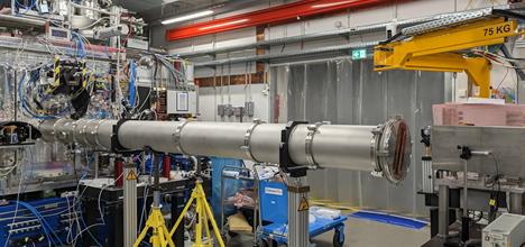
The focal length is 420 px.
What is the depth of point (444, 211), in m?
2.566
